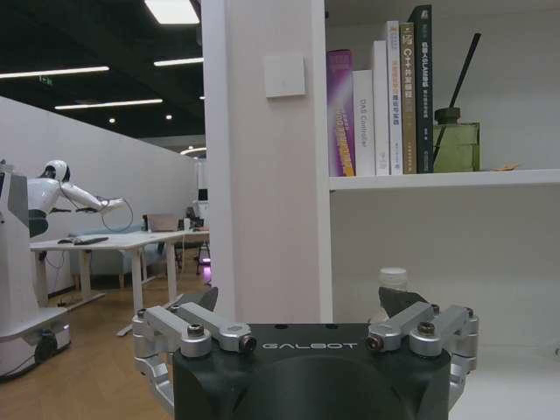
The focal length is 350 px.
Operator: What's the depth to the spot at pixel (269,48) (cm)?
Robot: Around 73.9 centimetres
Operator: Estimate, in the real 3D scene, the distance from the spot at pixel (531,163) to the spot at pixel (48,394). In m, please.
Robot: Around 2.465 metres
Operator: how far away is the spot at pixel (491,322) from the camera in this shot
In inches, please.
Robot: Around 27.7 inches
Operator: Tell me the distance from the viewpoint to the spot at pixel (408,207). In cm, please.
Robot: Around 71.3 centimetres
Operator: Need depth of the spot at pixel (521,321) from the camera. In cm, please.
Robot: Around 69.7 centimetres
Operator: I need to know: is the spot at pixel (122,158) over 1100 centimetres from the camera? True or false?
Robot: False
